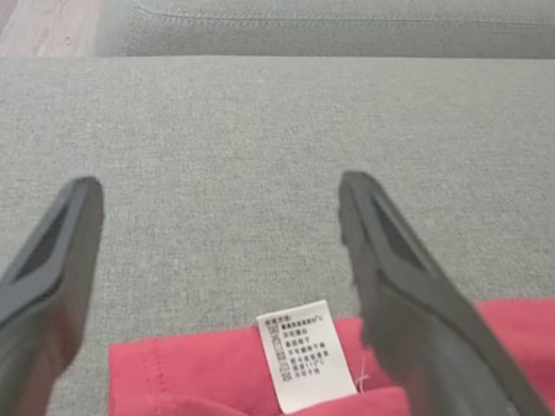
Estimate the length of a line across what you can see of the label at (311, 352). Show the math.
Actual size ≈ 2.5 cm
Opposite edges: (269, 366), (340, 344)
Apparent size = sqrt((340 - 269)^2 + (366 - 344)^2) = 74 px
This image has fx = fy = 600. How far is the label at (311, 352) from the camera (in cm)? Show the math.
Distance from the camera = focal length * actual size / apparent size = 600 * 2.5 / 74 = 20.3 cm
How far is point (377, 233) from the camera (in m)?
0.09
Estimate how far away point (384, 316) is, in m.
0.08
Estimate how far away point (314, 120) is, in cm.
36.4
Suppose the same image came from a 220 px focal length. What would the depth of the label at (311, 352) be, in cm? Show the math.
Distance from the camera = focal length * actual size / apparent size = 220 * 2.5 / 74 = 7.4 cm
